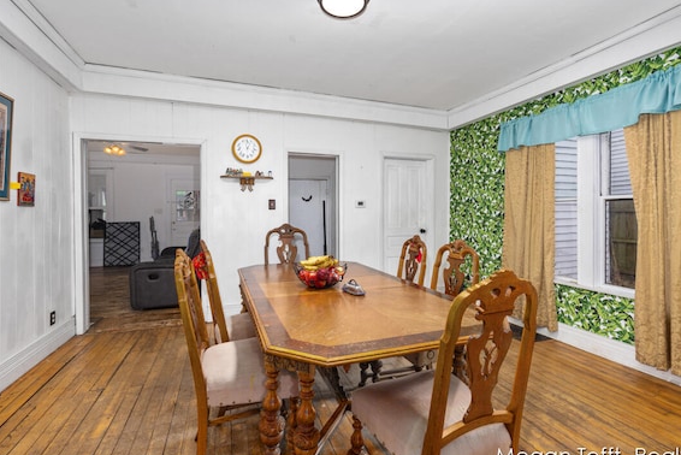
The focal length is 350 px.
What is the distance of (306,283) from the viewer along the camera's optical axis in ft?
6.68

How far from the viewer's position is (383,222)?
4510 millimetres

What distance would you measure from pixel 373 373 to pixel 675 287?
6.81 ft

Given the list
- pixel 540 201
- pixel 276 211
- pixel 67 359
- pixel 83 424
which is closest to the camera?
pixel 83 424

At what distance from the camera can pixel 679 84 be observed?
2305 millimetres

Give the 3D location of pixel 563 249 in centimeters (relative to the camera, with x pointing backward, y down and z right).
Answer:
(-332, 21, 210)

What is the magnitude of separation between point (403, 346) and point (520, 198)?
289cm

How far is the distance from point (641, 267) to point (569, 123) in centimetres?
131

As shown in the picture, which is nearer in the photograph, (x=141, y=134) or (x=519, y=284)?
(x=519, y=284)

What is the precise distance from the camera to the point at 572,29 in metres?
2.57

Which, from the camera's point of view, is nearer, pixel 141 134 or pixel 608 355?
pixel 608 355

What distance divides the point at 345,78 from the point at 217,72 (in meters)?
1.26

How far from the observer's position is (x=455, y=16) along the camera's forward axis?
241 centimetres

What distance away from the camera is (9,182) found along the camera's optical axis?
90.6 inches

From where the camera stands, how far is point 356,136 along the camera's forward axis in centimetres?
434

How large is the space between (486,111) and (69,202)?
439 centimetres

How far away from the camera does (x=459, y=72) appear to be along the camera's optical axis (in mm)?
3375

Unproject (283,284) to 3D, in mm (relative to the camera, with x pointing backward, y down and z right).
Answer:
(-2185, 357, -359)

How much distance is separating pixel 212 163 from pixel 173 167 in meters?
4.89

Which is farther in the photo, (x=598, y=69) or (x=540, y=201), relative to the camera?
(x=540, y=201)

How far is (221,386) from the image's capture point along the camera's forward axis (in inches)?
57.5

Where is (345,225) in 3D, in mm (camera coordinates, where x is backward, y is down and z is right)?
(-4334, -23, 65)

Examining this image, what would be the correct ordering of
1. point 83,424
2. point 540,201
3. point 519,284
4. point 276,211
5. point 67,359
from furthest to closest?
1. point 276,211
2. point 540,201
3. point 67,359
4. point 83,424
5. point 519,284
